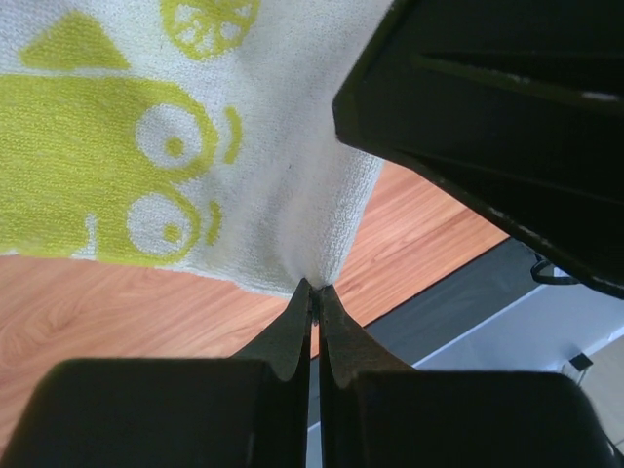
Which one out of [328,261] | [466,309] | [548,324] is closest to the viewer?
[328,261]

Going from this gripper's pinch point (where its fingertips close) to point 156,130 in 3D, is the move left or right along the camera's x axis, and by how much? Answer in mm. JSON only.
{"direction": "left", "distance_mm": 56}

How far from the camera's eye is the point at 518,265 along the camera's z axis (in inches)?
13.84

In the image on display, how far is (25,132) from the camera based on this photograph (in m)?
0.12

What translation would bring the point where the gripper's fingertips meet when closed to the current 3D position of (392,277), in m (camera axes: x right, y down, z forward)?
(0.057, 0.011, 0.141)

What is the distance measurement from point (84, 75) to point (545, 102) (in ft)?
0.41

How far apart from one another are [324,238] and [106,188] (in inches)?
3.18

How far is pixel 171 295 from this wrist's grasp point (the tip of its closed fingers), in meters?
0.11

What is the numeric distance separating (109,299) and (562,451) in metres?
0.21

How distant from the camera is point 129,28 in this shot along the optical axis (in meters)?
0.11

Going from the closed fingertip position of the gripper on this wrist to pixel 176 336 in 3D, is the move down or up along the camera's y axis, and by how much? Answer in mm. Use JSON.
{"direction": "down", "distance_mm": 43}

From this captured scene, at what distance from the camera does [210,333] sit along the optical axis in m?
0.25

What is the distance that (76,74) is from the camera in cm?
11.6

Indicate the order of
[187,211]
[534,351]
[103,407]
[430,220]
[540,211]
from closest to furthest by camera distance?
[103,407] < [540,211] < [187,211] < [430,220] < [534,351]

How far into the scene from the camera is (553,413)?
0.101ft

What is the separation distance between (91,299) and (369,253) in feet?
0.55

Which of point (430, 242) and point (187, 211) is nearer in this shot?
point (187, 211)

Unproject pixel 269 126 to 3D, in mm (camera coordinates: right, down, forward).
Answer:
(-18, -41, 142)

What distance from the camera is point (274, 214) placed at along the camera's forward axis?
147 mm

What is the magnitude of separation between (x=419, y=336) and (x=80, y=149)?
0.33m

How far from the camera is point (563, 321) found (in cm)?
51.9

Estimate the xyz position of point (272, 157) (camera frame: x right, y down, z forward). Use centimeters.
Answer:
(-1.8, -3.0, 14.5)

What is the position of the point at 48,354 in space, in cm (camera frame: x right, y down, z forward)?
(-14.9, 6.5, 20.8)

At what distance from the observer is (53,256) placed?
0.15 metres

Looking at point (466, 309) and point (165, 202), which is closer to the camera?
point (165, 202)

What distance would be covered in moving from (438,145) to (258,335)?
5.9 cm

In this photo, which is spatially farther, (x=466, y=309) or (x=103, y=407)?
(x=466, y=309)
